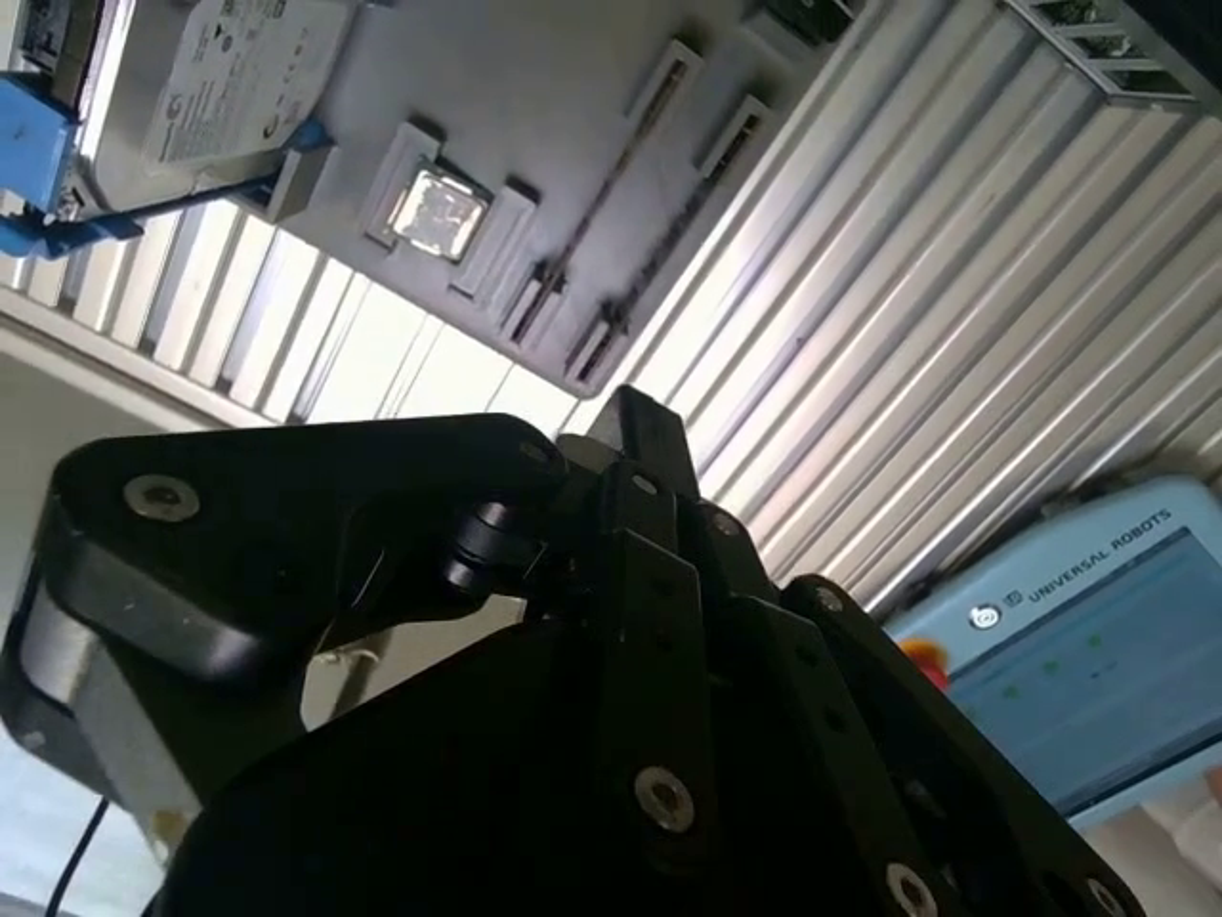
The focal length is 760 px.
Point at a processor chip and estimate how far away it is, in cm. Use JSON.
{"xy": [440, 214], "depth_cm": 33.2}
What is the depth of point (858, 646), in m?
0.11
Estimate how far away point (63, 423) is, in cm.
40.2
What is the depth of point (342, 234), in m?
0.34
